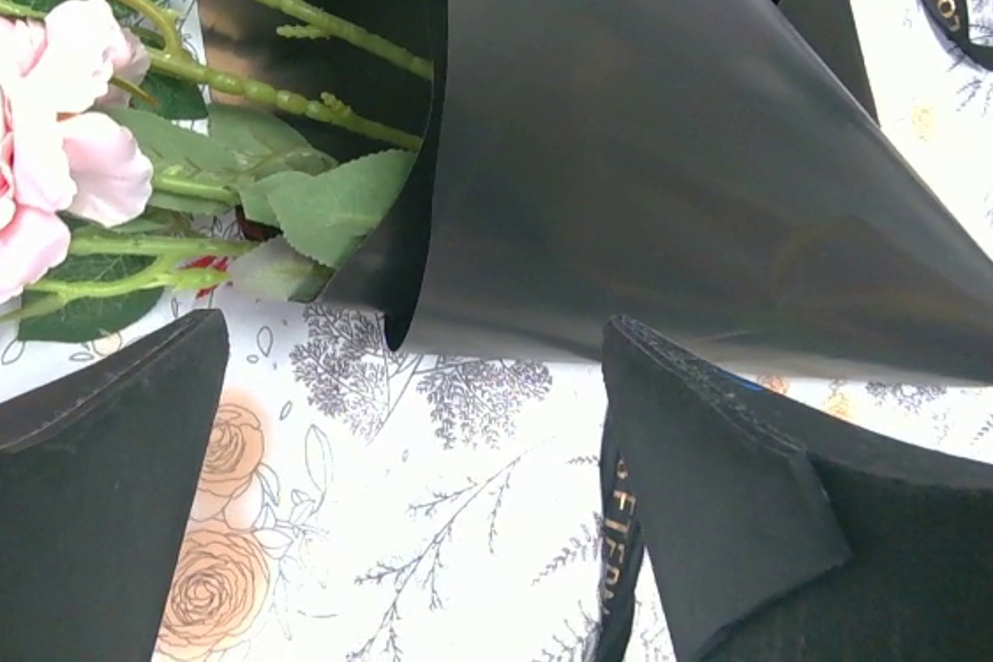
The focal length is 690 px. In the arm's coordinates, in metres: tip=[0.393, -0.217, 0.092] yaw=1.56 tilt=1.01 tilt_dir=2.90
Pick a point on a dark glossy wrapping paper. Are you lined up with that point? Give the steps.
Dark glossy wrapping paper: at (657, 149)
Going straight down, the gripper lands at: (335, 322)
Offset right in the image ≈ 0.055 m
Offset up in the image ≈ 0.041 m
Image right, in the arm's axes = (cos(yaw), sin(yaw)) = (cos(1.56), sin(1.56)) = (0.011, 1.000)
Image up, in the arm's axes = (-sin(yaw), cos(yaw)) = (-1.000, 0.011)
Move = offset right × image right + offset up × image up = 0.055 × (0.011, 1.000) + 0.041 × (-1.000, 0.011) = (-0.040, 0.055) m
New position = tip + move = (0.393, -0.217) + (-0.040, 0.055) = (0.353, -0.162) m
Distance to move = √((-0.040)² + 0.055²) = 0.068 m
Lined up (within 0.02 m)? 0.068 ≥ 0.02, so no
